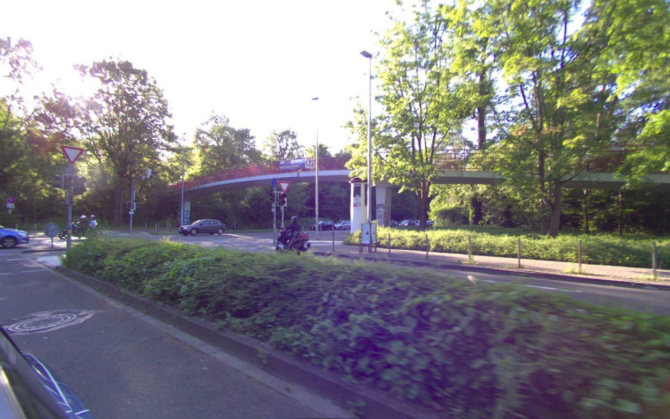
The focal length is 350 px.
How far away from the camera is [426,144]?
2034cm

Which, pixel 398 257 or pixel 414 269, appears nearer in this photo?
pixel 414 269

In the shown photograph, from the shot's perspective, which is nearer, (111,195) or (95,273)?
(95,273)

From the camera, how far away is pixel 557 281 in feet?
30.6

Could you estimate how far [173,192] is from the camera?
5009 centimetres

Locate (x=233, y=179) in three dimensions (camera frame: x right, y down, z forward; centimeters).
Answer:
(-1088, -313, 3936)

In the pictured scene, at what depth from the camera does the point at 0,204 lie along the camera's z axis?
37293 millimetres

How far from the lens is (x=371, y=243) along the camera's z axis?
14.9 metres

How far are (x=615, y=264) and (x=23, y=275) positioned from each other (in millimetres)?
17696

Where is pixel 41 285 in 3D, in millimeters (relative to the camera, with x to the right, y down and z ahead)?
(-6665, 1736, 8031)

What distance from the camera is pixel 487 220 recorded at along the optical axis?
29.2m

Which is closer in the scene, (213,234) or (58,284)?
(58,284)

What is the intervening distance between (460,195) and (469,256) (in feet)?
65.9

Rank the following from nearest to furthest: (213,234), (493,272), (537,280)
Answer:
1. (537,280)
2. (493,272)
3. (213,234)

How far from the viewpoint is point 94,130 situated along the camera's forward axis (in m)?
41.8

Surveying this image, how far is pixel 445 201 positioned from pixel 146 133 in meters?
32.9

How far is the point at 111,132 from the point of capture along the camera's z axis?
4249 centimetres

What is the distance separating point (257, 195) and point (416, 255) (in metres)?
37.6

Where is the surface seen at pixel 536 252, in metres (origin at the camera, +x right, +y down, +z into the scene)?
(7.66, 1.59, 12.90)

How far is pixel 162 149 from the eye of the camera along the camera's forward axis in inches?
1876

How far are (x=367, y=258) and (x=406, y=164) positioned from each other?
8.22 meters

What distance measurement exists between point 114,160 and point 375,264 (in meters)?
38.7

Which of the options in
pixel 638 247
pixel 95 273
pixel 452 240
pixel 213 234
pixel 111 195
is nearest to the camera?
pixel 95 273
